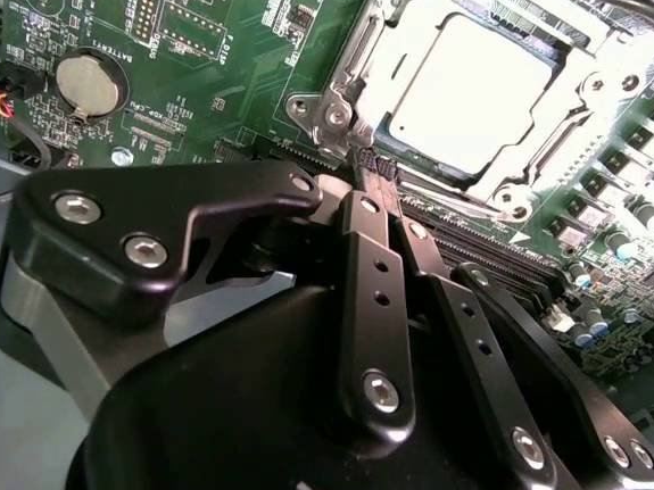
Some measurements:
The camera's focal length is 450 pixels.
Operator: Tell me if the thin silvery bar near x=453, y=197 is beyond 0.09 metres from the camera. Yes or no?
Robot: yes
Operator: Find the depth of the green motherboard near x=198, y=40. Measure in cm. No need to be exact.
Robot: Around 14 centimetres.
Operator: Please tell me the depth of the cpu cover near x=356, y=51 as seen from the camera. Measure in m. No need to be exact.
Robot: Roughly 0.14 metres from the viewpoint.
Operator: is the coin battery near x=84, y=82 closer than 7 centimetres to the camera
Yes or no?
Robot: no
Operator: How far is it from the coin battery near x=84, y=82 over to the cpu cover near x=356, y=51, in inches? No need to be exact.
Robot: The distance is about 3 inches.
